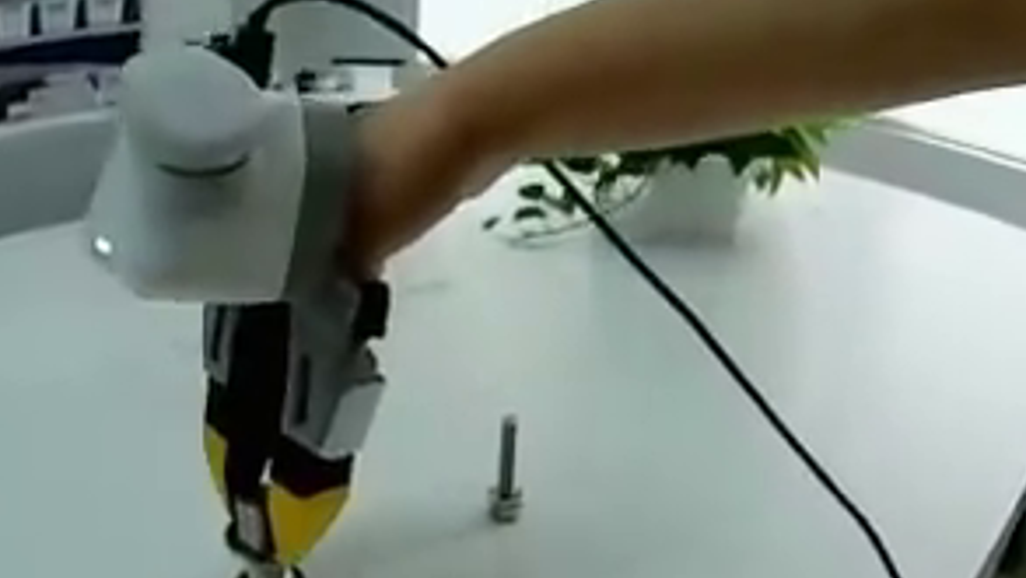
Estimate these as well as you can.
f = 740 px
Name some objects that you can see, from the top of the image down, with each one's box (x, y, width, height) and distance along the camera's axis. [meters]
1. green potted plant: [487, 123, 350, 119], 0.951 m
2. metal bolt: [490, 413, 32, 112], 0.409 m

